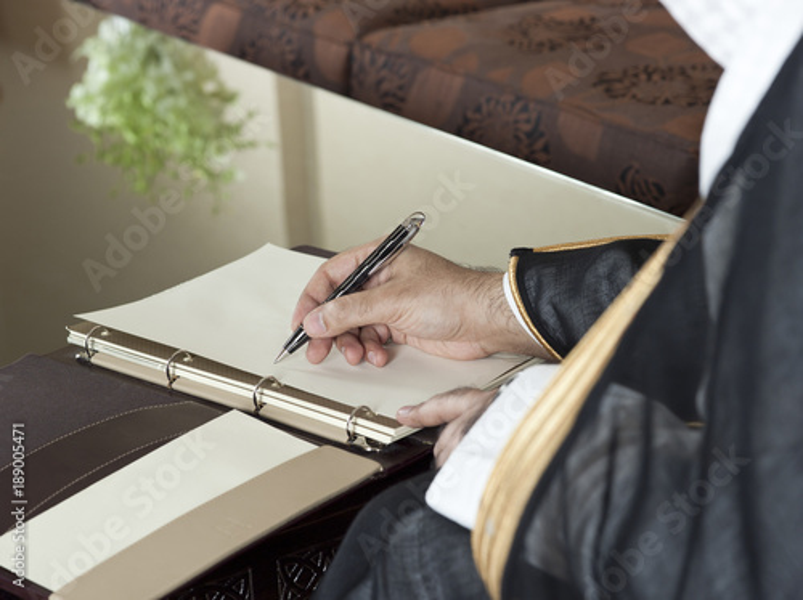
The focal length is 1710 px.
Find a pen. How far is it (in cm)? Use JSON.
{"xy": [363, 273], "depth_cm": 111.7}
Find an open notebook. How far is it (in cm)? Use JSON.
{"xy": [248, 340], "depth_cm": 108.4}
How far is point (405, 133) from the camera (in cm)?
146.7
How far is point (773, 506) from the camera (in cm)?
74.4
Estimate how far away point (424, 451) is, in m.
0.982
